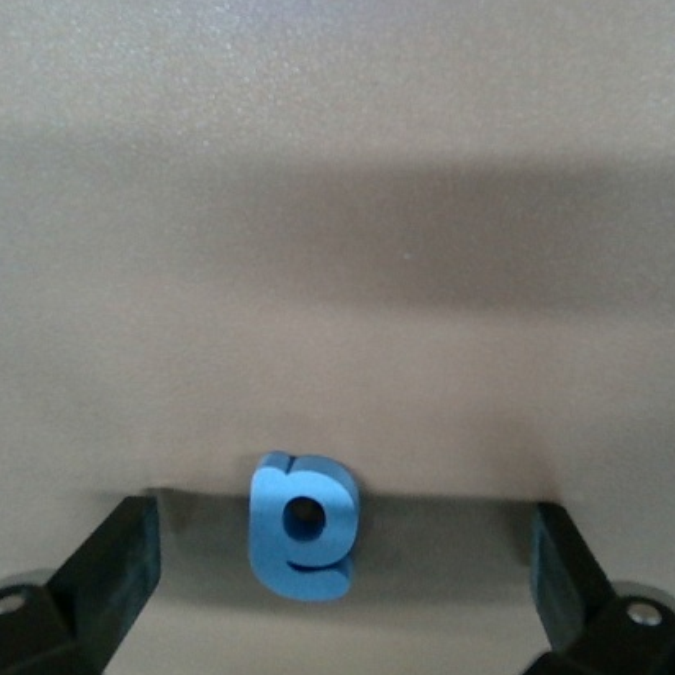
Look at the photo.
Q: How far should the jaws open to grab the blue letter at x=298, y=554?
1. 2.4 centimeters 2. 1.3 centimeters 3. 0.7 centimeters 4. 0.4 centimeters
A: 1.
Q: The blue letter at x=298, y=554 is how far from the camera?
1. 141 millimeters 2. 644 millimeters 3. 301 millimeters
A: 1.
